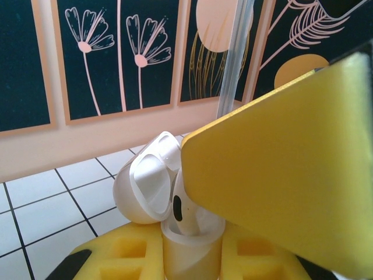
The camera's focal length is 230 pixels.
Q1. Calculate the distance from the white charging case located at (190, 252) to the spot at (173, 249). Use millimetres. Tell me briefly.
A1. Straight-line distance, the white charging case located at (190, 252) to the spot at (173, 249): 5 mm.

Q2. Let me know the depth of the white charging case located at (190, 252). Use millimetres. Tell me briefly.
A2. The white charging case located at (190, 252) appears at a camera distance of 67 mm.

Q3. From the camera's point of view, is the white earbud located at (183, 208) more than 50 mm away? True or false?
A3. True

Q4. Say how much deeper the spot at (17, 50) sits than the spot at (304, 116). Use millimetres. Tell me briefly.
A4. Depth-wise, the spot at (17, 50) exceeds the spot at (304, 116) by 392 mm.

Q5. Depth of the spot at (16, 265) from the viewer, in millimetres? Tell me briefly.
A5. Seen from the camera, the spot at (16, 265) lies at a depth of 337 mm.

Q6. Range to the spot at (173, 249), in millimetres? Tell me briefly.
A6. The estimated depth of the spot at (173, 249) from the camera is 69 mm.

